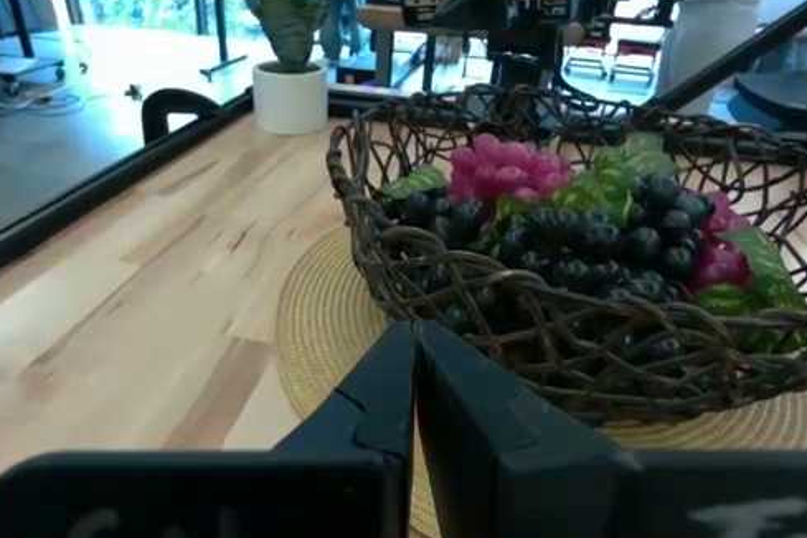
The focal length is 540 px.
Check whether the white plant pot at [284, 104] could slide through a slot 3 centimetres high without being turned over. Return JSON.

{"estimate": false}

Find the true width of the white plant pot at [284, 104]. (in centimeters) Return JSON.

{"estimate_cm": 8.8}

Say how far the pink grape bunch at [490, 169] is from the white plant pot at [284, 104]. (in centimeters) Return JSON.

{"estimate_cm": 37.4}

